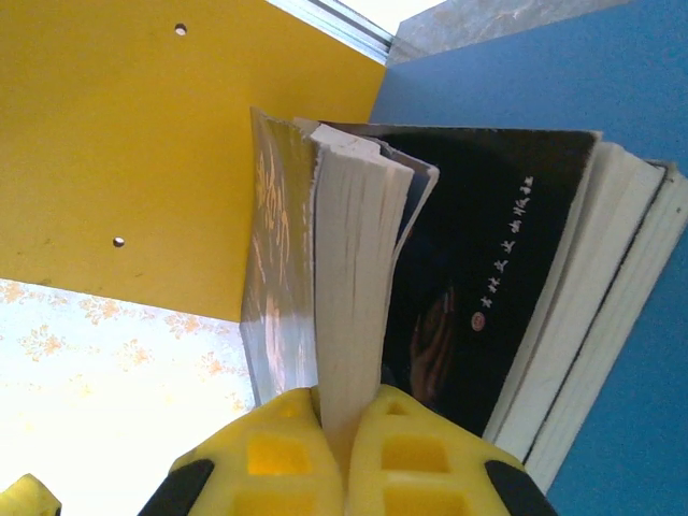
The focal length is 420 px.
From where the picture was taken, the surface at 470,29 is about 464 millimeters away.
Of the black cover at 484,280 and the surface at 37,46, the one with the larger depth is the surface at 37,46.
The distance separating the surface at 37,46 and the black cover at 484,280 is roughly 245 millimeters.
